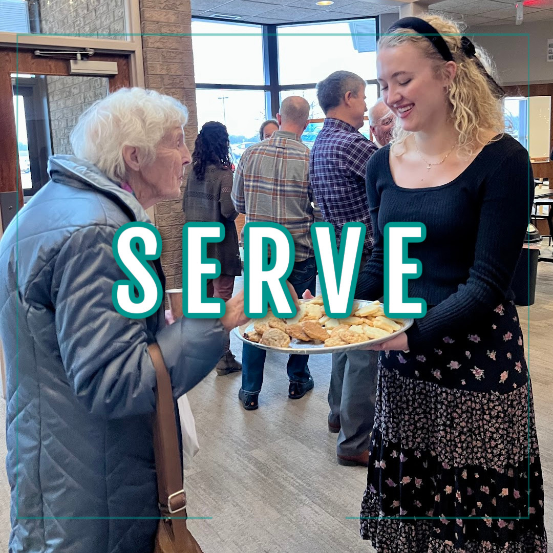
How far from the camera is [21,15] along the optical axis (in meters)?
3.69

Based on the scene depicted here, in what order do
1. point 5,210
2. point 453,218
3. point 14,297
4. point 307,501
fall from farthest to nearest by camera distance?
point 5,210 > point 307,501 > point 453,218 > point 14,297

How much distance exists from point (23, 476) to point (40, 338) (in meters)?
0.29

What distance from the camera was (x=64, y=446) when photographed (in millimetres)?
1095

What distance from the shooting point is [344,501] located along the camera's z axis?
7.84 feet

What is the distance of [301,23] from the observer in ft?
28.7

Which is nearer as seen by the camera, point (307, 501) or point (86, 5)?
point (307, 501)

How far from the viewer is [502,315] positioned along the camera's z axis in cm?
142

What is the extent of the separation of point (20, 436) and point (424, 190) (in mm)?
1039

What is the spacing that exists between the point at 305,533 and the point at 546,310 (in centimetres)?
367

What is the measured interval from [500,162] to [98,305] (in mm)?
922

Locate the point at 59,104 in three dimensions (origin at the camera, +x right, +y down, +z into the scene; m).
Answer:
(-1.38, -1.09, 3.74)

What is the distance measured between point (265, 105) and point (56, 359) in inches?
334

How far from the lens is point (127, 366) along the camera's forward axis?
993 millimetres

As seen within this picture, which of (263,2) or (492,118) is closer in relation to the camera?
(492,118)

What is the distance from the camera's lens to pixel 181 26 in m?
4.06

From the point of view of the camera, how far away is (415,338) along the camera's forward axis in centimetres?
140

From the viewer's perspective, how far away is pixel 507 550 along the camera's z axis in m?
1.48

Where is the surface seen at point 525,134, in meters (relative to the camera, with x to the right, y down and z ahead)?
(4.04, -2.31, 9.55)

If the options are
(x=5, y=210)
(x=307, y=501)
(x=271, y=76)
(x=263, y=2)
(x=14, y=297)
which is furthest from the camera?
(x=271, y=76)

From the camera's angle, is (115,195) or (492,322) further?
(492,322)

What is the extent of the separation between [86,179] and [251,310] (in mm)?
392

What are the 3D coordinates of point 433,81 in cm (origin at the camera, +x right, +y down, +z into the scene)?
(37, -46, 139)
